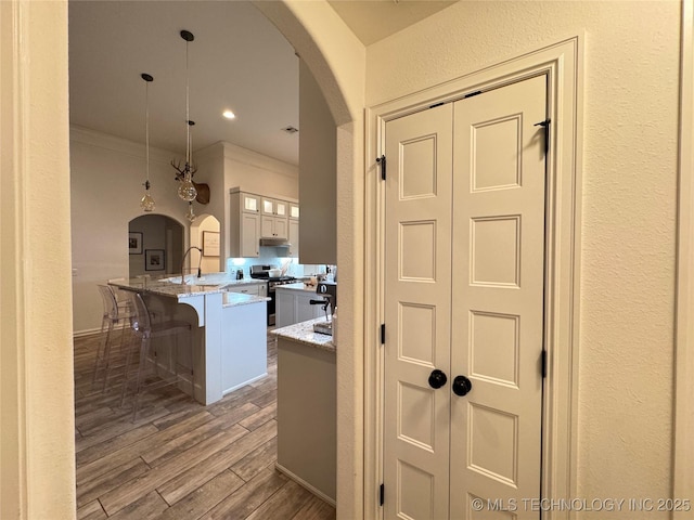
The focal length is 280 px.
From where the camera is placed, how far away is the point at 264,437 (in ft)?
7.65

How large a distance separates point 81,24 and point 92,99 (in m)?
1.73

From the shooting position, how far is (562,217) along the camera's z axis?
3.32 ft

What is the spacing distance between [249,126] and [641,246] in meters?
5.19

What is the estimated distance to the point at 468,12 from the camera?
1.19 m

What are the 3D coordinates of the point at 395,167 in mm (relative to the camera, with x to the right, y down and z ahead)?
(235, -452, 1368)

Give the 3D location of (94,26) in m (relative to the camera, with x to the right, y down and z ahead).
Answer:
(-2.33, -2.16, 2.59)

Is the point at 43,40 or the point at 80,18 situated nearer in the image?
the point at 43,40

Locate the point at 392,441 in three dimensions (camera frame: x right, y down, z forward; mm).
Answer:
(227, 915, 1414)

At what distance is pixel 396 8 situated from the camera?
125 cm

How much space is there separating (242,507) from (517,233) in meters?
2.14

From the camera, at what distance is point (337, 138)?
1.47 m

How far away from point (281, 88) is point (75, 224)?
4.20m

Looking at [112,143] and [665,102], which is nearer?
[665,102]

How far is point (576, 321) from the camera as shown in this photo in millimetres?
995

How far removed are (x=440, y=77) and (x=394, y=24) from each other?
372mm

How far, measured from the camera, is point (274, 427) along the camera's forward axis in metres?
2.47

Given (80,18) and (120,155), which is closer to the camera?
(80,18)

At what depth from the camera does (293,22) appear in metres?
1.16

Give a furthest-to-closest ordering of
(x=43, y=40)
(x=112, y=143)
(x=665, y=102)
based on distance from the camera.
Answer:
(x=112, y=143) > (x=665, y=102) > (x=43, y=40)

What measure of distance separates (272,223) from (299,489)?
530cm

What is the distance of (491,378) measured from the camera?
3.81 feet

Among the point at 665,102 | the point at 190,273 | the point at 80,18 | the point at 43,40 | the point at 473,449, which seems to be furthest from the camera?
the point at 190,273
